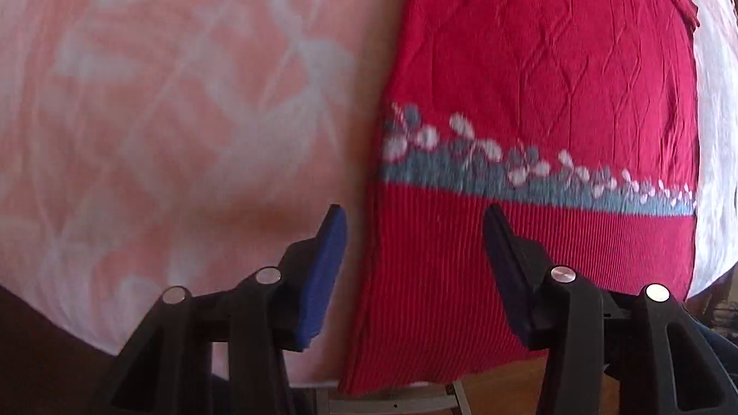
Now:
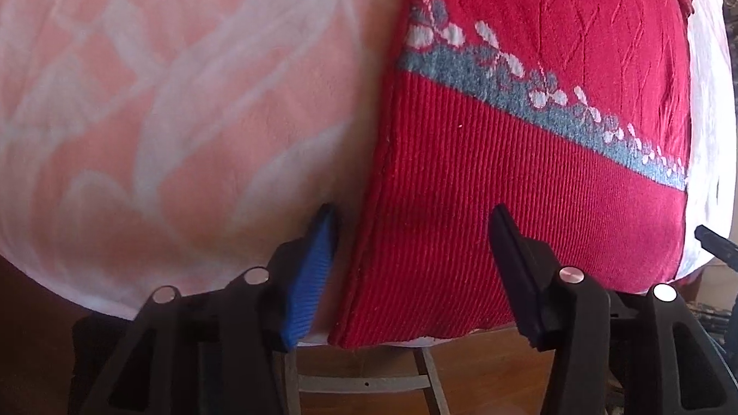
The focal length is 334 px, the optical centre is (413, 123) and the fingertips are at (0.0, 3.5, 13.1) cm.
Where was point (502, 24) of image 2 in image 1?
[478, 112]
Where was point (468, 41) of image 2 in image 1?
[442, 139]
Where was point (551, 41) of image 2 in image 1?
[532, 113]
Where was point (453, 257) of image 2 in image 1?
[439, 323]
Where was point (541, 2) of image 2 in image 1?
[521, 75]
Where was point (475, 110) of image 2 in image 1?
[452, 202]
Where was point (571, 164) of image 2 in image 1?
[555, 227]
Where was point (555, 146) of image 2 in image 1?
[537, 215]
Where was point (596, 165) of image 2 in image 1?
[584, 221]
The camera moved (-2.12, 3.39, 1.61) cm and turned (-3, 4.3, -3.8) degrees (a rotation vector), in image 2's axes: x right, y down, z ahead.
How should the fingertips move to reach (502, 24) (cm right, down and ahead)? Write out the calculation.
Match in image 1: (478, 112)
Lens distortion: small
Without the rotation = (478, 112) rotated by (3, -4.3, 3.8) degrees = (454, 98)
Parallax in y = 98 − 24 = 74 px
Pixels from centre = 98 − 123 = -25 px
Depth = (focal length × move down − pixels from centre × move ahead) / parallax = (334 × 3.39 − (-25) × 1.61) / 74 = (1132.26 − (-40.25)) / 74 = 1172.51 / 74 = 15.8 cm
Right of the camera ≈ 4.4 cm
Down from the camera ≈ -4.9 cm
Offset = (right, down, depth) − fingertips = (4.4, -4.9, 15.8) − (0.0, 3.5, 13.1) = (4.4, -8.4, 2.7) cm
Between the fingers? no
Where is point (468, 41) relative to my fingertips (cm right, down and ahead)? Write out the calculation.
Match in image 1: (442, 139)
Lens distortion: small
Without the rotation = (442, 139) rotated by (3, -4.3, 3.8) degrees = (416, 123)
Parallax in y = 123 − 41 = 82 px
Pixels from centre = 123 − 123 = 0 px
Depth = (focal length × move down − pixels from centre × move ahead) / parallax = (334 × 3.39 − 0 × 1.61) / 82 = (1132.26 − 0) / 82 = 1132.26 / 82 = 13.8 cm
Right of the camera = (x − centre x) × depth / focal length = (468 − 413) × 13.8 / 334 = 2.3 cm
Down from the camera = (y − centre y) × depth / focal length = (41 − 123) × 13.8 / 334 = -3.4 cm
Offset = (right, down, depth) − fingertips = (2.3, -3.4, 13.8) − (0.0, 3.5, 13.1) = (2.3, -6.9, 0.7) cm
Between the fingers? no
